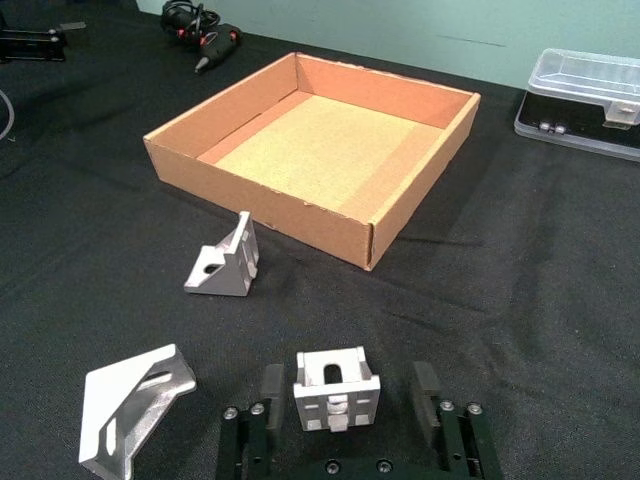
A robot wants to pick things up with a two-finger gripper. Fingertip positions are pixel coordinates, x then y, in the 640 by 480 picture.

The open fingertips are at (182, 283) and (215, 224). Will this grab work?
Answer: No

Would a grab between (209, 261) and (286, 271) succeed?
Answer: Yes

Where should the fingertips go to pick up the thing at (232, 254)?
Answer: [[213, 312], [260, 226]]

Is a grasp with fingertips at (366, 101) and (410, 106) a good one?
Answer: No

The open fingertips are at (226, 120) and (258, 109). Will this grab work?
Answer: No

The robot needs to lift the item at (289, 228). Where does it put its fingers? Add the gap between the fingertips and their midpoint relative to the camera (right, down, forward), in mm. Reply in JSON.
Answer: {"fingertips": [[411, 165], [460, 178]], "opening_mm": 39, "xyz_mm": [92, -55, 312]}

